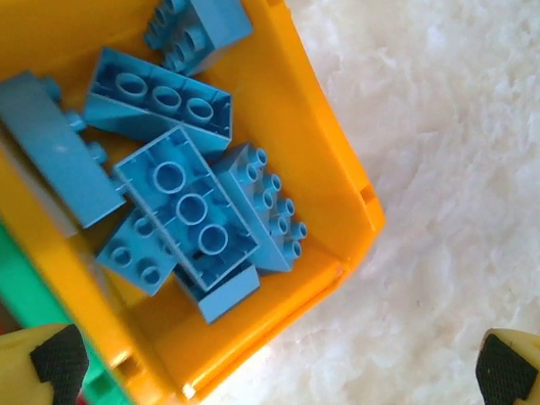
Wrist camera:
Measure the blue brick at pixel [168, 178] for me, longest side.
6.4 centimeters
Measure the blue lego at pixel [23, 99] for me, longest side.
6.3 centimeters
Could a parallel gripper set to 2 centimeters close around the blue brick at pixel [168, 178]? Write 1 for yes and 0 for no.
0
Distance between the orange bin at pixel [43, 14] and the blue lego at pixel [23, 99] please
3.6 centimeters
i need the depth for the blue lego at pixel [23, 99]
15.2 centimeters
